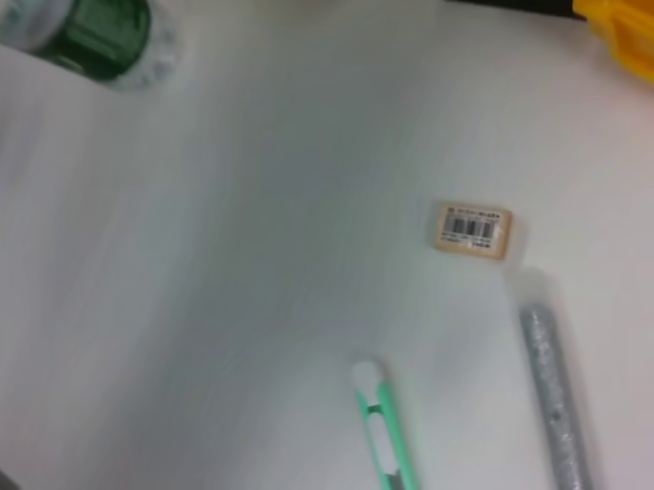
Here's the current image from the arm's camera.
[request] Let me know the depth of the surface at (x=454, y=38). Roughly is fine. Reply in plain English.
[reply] The surface at (x=454, y=38) lies at roughly 303 mm from the camera.
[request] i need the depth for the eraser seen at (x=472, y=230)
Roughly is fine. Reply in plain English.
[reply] Seen from the camera, the eraser seen at (x=472, y=230) lies at a depth of 287 mm.
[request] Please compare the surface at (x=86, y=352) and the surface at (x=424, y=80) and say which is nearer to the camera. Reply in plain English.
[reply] Comparing the surface at (x=86, y=352) with the surface at (x=424, y=80), the nearer to the camera is the surface at (x=424, y=80).
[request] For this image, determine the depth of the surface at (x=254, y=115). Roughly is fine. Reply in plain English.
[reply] The surface at (x=254, y=115) has a depth from the camera of 345 mm.
